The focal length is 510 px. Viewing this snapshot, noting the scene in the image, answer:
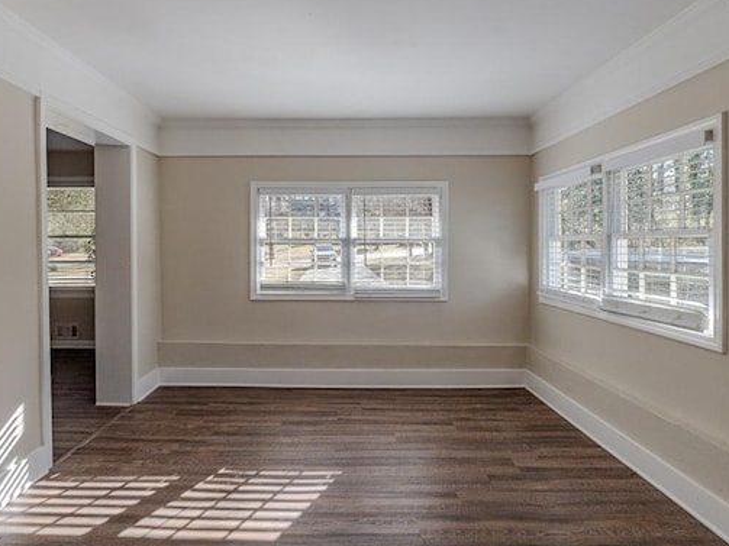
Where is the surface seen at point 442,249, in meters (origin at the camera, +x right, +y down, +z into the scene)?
(0.78, -0.23, 5.11)

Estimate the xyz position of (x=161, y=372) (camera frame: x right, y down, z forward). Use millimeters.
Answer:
(-2027, 996, 5067)

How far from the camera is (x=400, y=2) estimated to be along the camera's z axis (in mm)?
2536

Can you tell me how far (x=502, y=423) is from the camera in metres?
4.07

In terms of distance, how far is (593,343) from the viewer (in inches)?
153

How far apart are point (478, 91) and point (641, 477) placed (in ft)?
9.58

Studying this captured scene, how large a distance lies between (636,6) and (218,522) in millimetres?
3401

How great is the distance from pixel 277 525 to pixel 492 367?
10.1 ft

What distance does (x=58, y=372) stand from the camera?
5.53 meters

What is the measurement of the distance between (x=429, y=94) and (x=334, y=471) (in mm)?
2916

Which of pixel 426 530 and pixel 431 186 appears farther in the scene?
pixel 431 186

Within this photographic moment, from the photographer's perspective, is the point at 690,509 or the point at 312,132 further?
the point at 312,132

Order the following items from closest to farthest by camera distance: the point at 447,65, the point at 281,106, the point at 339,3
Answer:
the point at 339,3
the point at 447,65
the point at 281,106

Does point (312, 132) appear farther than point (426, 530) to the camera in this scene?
Yes

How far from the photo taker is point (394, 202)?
512cm

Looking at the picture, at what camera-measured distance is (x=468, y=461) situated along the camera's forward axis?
3.35 meters

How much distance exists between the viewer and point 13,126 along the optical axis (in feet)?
9.01

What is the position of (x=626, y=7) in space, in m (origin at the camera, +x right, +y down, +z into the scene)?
(1.35, -1.37, 2.65)

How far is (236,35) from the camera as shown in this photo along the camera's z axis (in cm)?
291

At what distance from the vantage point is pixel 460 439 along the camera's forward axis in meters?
3.72

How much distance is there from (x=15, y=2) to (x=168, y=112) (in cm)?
213

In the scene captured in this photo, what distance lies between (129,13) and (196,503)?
2.65 m

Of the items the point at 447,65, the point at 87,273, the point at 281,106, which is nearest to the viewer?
the point at 447,65
